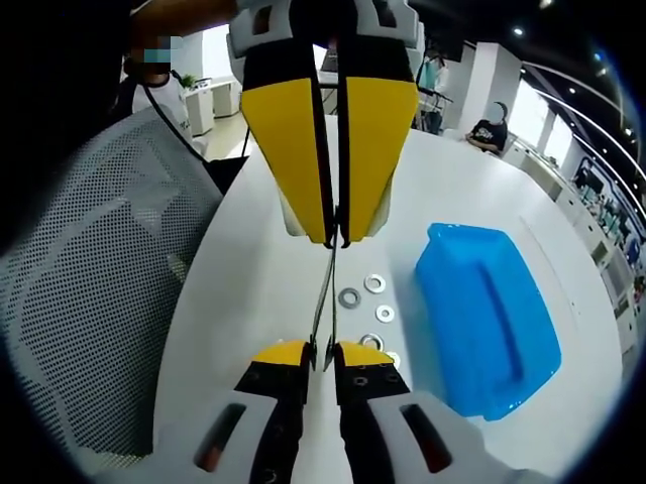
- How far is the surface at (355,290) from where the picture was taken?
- About 179 millimeters.
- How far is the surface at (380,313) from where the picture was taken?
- 167 millimeters or so.
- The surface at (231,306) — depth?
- 159 millimeters or so.
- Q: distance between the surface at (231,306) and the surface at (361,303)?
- 109 millimeters
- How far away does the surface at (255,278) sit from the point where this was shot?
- The surface at (255,278) sits about 180 millimeters away.
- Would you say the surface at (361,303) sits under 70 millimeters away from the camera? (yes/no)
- no
